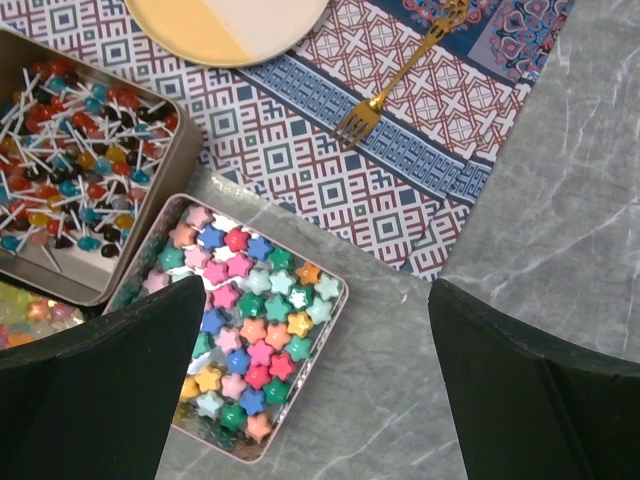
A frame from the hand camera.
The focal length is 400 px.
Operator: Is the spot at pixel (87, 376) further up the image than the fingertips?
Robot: No.
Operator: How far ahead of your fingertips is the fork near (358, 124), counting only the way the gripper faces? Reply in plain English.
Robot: The forward offset of the fork near (358, 124) from the gripper's fingertips along the approach axis is 9.6 in.
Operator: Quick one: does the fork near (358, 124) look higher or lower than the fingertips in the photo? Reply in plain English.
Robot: The fork near (358, 124) is higher in the photo.
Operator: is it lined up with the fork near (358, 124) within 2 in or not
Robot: No.
